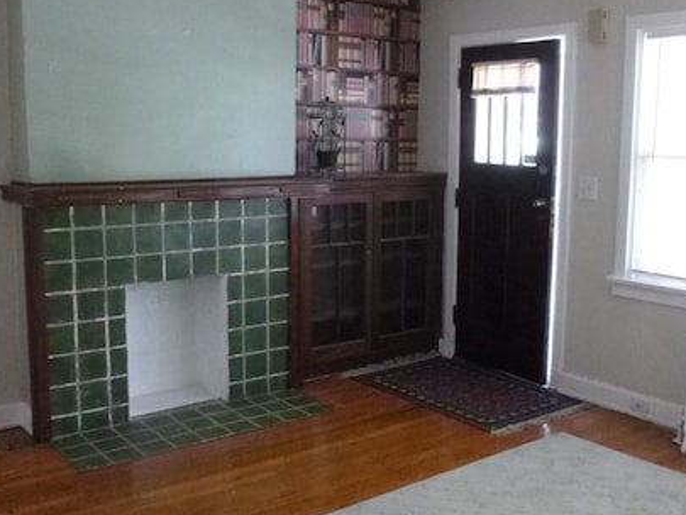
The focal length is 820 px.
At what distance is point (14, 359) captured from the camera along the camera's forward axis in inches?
160

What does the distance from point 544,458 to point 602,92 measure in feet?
6.22

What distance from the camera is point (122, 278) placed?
3975mm

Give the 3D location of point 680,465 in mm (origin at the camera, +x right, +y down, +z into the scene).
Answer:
(1497, 922, 3572)

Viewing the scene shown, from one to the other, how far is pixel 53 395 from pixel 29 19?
1.70 metres

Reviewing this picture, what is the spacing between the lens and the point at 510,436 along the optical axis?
3.91 meters

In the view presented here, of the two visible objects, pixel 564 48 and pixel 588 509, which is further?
pixel 564 48

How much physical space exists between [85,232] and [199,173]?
70 centimetres

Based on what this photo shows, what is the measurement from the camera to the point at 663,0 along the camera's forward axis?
3.85m

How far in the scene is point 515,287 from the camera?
476 centimetres

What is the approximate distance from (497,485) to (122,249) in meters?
2.03

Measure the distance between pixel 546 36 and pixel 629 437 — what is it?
2173mm

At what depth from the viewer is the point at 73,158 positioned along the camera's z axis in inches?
152

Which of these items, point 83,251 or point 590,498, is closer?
point 590,498

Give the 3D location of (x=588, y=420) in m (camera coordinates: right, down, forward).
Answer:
(1.25, 0.83, 4.10)

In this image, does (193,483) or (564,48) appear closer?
(193,483)

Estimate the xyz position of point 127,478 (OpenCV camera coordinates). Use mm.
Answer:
(-893, 921, 3474)

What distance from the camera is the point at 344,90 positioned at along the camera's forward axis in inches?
198

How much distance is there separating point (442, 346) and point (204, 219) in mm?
1933

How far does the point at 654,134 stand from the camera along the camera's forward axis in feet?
13.2

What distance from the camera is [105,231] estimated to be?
3.89m

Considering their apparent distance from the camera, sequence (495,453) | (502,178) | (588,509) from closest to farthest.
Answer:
1. (588,509)
2. (495,453)
3. (502,178)

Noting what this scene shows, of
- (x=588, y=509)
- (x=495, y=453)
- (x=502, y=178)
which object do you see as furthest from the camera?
(x=502, y=178)
